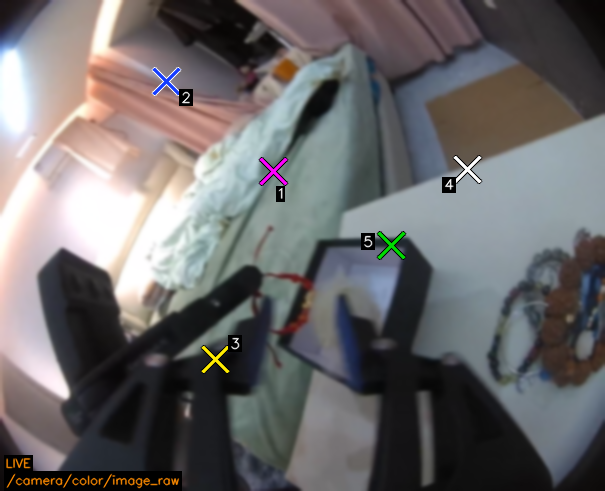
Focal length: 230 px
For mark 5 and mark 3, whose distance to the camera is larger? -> mark 5
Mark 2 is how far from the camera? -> 1.456 metres
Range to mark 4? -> 0.199 metres
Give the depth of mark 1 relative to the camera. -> 0.680 metres
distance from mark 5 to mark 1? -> 0.572 metres
